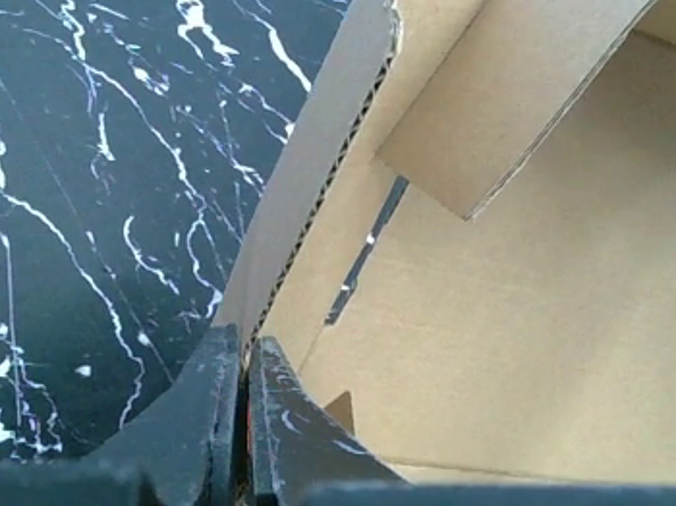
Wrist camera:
the upright cardboard wall seen at x=603, y=255 to the spot at pixel x=410, y=414 dist (mm): 84
camera-to-upright cardboard wall seen at x=603, y=255 distance (mm): 247
the spot at pixel x=356, y=456 → the spot at pixel x=252, y=107 length (mm): 315
the spot at pixel x=410, y=414 distance from lens (mm): 271
